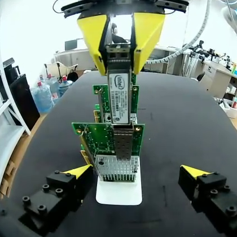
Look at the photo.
- depth of the stand seen at <119, 191> (cm): 18.0
- estimated depth of the point at <113, 105> (cm): 7.7
- the silver optical module seen at <119, 95> depth (cm): 7.2
- real distance the point at <119, 127> to the stand seen at <119, 191> (cm): 15.1
- sensor-to-point at <83, 80> distance (cm): 56.9
